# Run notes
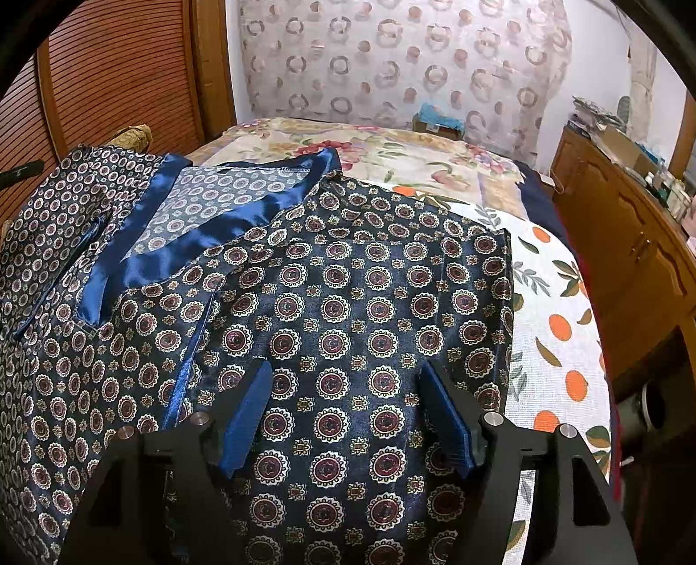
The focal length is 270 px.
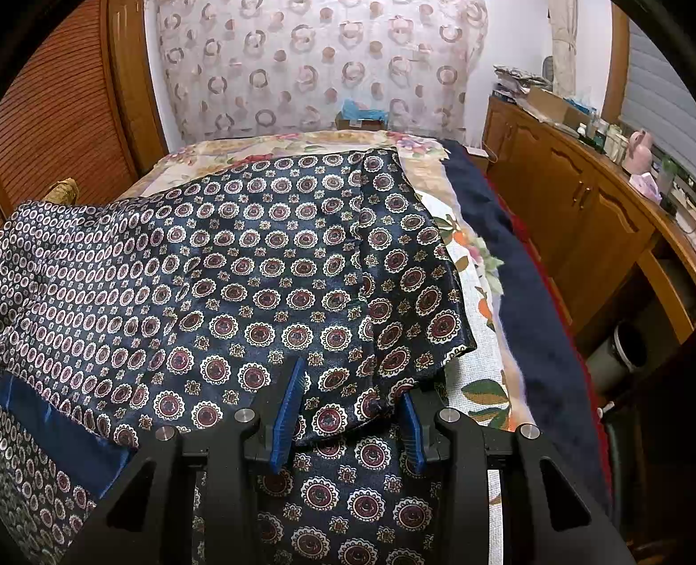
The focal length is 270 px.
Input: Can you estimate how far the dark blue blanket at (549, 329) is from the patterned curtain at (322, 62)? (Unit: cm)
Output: 186.7 centimetres
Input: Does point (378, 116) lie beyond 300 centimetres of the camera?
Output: No
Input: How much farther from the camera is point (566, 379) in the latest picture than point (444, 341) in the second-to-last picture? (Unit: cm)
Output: 26.7 centimetres
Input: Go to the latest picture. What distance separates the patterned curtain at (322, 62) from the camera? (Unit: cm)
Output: 136.1 centimetres
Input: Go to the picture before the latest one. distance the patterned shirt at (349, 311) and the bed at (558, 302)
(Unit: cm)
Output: 14.4 centimetres
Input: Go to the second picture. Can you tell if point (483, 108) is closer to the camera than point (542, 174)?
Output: No
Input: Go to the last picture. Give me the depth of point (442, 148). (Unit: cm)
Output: 106.4 centimetres
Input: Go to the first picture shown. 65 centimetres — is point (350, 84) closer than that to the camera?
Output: No
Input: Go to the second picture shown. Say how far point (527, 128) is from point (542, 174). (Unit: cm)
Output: 31.8 centimetres
